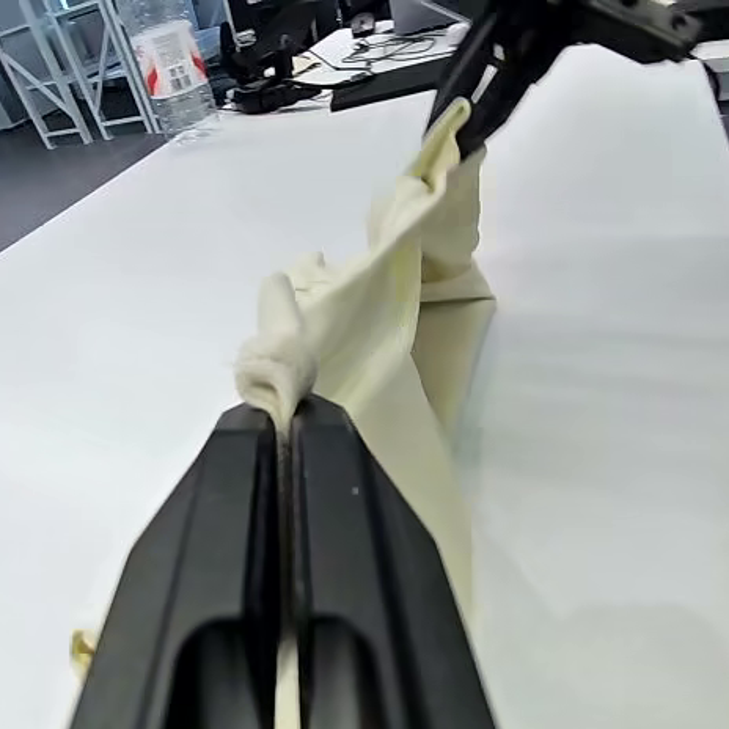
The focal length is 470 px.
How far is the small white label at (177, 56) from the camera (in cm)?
65.6
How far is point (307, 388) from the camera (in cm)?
8.9
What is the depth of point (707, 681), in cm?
16.0
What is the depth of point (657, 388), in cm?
24.6
